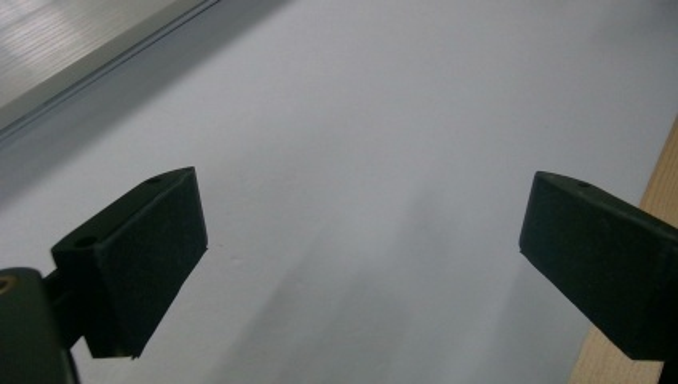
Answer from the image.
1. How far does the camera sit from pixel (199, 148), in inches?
6.8 in.
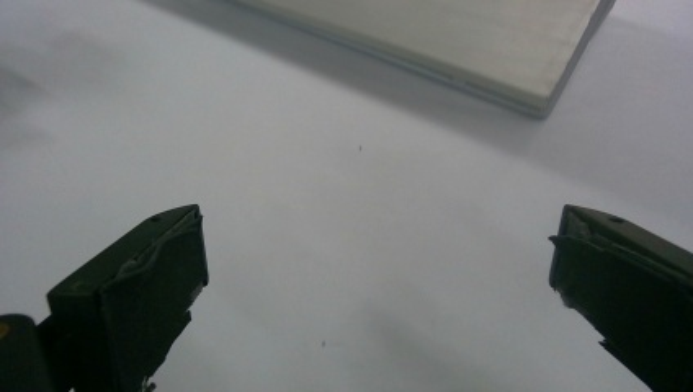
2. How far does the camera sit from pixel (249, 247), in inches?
7.1 in.
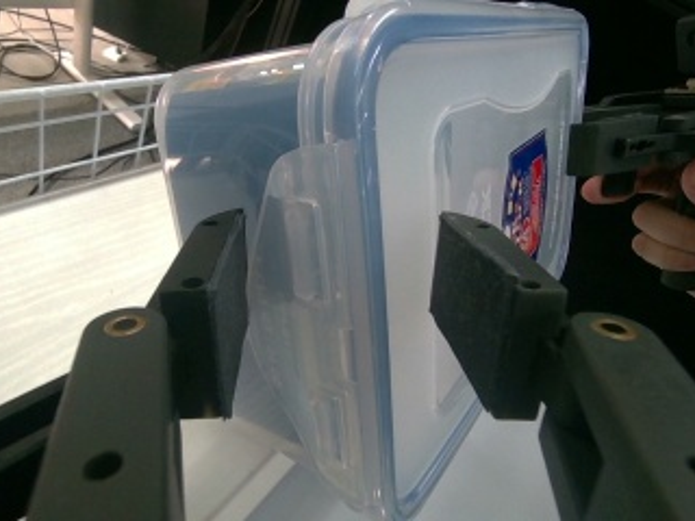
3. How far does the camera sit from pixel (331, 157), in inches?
4.2 in.
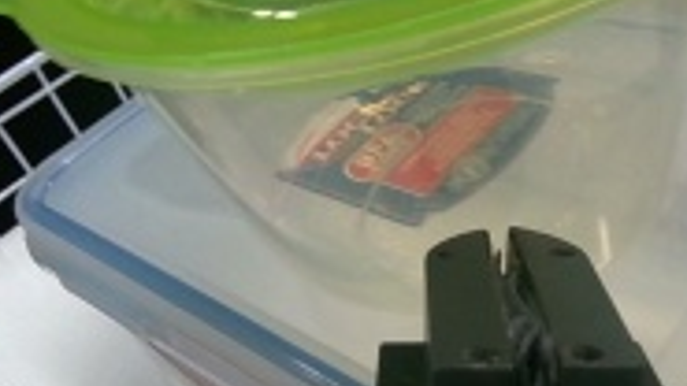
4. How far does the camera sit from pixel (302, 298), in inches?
6.2 in.
